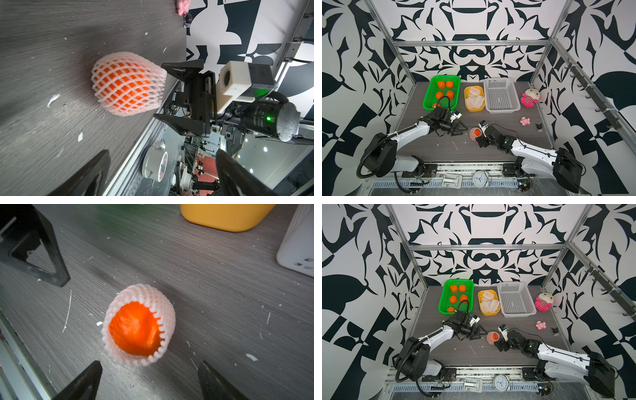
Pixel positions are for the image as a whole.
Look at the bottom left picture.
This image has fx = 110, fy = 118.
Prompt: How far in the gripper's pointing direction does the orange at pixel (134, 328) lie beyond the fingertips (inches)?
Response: 0.9 in.

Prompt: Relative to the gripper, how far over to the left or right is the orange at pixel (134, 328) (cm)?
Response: 1.7 cm left.

